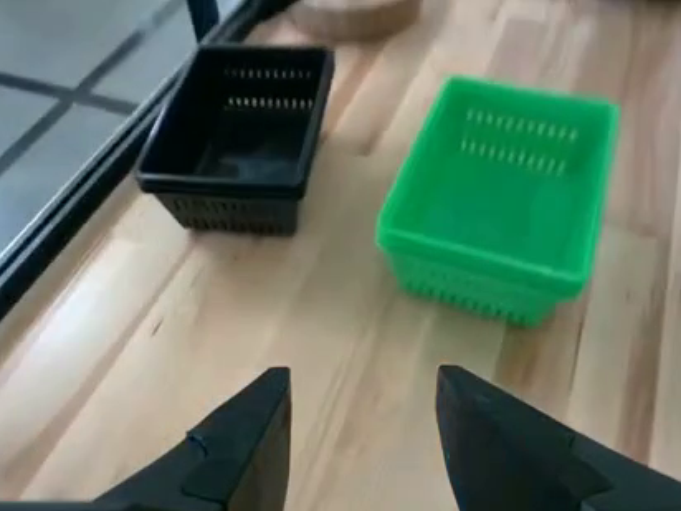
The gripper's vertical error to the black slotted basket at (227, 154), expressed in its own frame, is 1.9 cm up.
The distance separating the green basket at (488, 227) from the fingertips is 29.5 cm.
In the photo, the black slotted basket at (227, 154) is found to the left of the gripper.
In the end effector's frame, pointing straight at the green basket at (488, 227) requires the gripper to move down.
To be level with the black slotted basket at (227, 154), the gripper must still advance 35.3 cm.
